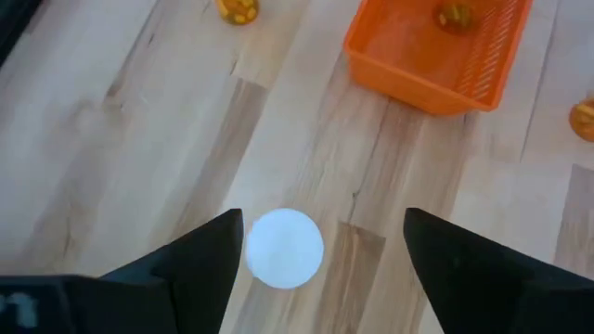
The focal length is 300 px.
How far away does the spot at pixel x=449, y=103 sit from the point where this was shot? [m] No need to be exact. About 0.22 meters from the camera.
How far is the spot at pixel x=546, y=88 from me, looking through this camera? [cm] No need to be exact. Around 27 centimeters.
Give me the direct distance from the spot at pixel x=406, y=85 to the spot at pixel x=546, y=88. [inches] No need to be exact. roughly 6 inches
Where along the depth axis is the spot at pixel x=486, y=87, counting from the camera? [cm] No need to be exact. Depth: 21 centimeters.
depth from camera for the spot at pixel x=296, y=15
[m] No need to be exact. 0.27 meters from the camera.
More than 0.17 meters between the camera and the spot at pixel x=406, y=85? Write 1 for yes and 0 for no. 1
